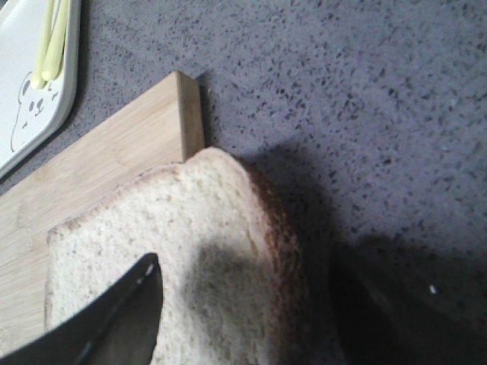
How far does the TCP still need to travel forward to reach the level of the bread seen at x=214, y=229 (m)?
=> around 0.02m
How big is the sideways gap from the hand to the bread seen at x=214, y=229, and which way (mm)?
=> 13mm to the left
